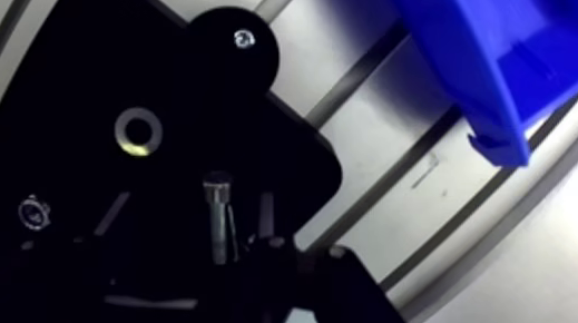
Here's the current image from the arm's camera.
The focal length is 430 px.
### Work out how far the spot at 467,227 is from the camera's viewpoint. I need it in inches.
9.0 inches

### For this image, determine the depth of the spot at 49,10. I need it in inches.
6.7 inches

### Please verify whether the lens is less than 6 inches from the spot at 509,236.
nope

